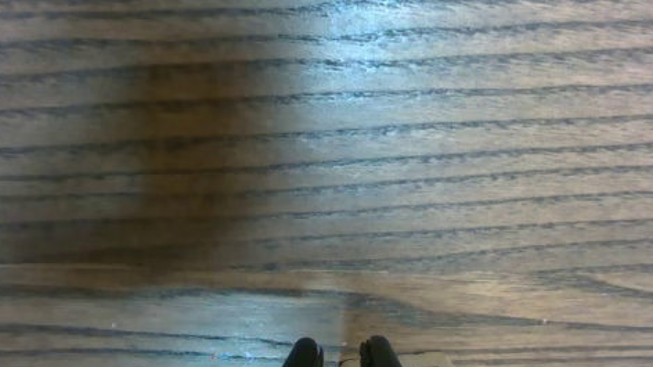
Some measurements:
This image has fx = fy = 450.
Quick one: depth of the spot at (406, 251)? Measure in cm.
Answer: Approx. 11.3 cm.
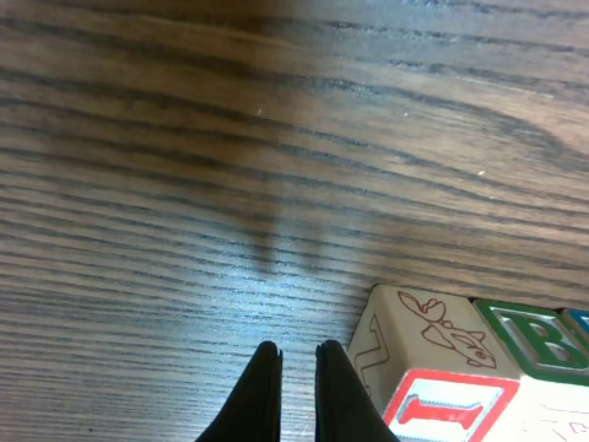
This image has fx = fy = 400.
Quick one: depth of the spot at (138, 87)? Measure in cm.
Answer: Approx. 8.5 cm.
